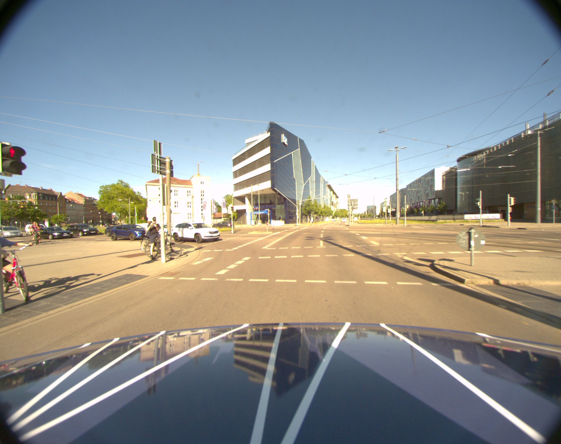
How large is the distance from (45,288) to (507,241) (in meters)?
20.3

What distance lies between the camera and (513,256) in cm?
726

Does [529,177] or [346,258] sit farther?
[529,177]

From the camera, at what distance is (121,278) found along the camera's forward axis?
626 cm

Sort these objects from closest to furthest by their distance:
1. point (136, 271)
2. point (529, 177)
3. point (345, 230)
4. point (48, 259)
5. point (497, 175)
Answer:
point (136, 271)
point (48, 259)
point (345, 230)
point (529, 177)
point (497, 175)

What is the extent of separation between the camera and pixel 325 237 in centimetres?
1571

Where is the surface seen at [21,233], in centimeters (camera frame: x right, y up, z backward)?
(-3808, -138, -2885)

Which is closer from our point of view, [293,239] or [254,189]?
[293,239]

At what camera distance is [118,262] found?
8.55m

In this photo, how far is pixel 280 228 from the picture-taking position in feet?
103

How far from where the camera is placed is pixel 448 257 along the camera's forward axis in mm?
7559

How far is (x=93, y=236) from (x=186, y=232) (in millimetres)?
19894

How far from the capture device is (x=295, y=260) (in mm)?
8006

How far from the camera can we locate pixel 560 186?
1679 inches

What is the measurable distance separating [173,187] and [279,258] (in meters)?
61.1

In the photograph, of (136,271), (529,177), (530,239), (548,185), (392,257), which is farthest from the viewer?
(529,177)

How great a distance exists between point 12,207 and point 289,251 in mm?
99368

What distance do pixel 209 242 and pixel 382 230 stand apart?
18.7 m

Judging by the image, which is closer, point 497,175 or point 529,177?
point 529,177

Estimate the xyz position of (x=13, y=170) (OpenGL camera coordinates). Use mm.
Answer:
(-5054, 1011, -3710)

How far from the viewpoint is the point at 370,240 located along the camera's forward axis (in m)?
13.4

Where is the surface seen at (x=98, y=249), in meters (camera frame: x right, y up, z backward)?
(-11.77, -1.60, -12.66)

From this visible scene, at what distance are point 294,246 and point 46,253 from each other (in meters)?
14.0
